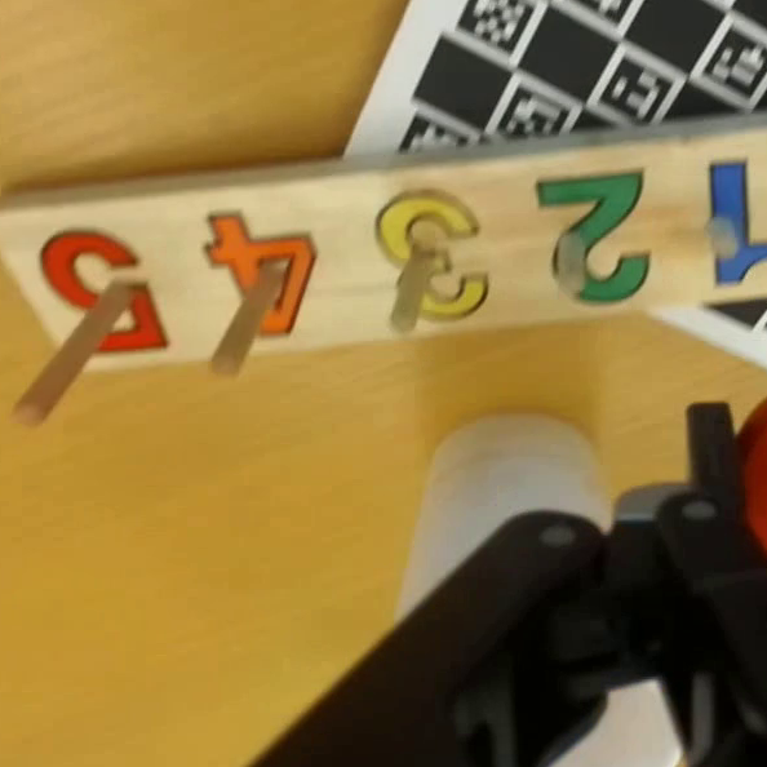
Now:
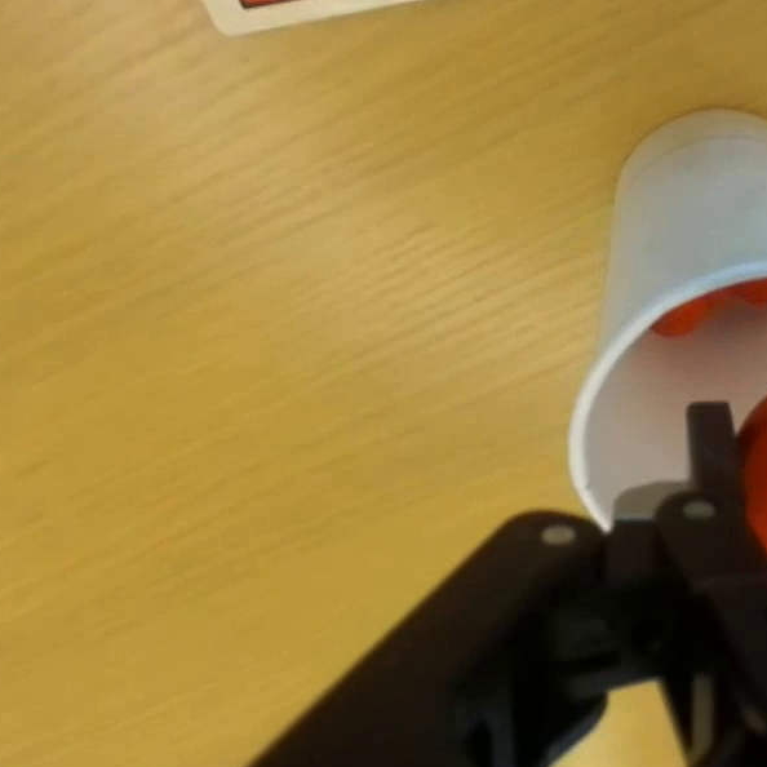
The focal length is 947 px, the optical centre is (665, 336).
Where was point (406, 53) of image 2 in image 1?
[242, 371]
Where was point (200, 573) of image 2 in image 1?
[46, 748]
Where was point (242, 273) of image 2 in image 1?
[92, 524]
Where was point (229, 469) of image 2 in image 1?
[76, 668]
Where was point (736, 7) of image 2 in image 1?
[528, 343]
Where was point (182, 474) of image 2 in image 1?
[31, 672]
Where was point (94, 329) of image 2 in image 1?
out of view
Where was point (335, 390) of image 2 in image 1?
[177, 608]
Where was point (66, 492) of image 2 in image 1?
out of view
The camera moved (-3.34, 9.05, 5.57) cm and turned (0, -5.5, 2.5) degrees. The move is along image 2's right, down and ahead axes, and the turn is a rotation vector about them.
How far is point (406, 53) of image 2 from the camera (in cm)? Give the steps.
In image 1: (242, 371)
Lens distortion: small
Without the rotation = (242, 371) rotated by (0, 5.5, -2.5) degrees = (349, 386)
Parallax in y = 386 - 53 = 333 px
Pixels from centre = 386 - 336 = 50 px
Depth = (focal length * move down - pixels from centre * move ahead) / parallax = (947 * 9.05 - 50 * 5.57) / 333 = (8570.35 - 278.5) / 333 = 8291.85 / 333 = 24.9 cm
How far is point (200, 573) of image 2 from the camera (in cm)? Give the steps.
In image 1: (46, 748)
Lens distortion: small
Without the rotation = (46, 748) rotated by (0, 5.5, -2.5) degrees = (186, 749)
Parallax in y = 749 - 573 = 176 px
Pixels from centre = 749 - 336 = 413 px
Depth = (focal length * move down - pixels from centre * move ahead) / parallax = (947 * 9.05 - 413 * 5.57) / 176 = (8570.35 - 2300.41) / 176 = 6269.94 / 176 = 35.6 cm
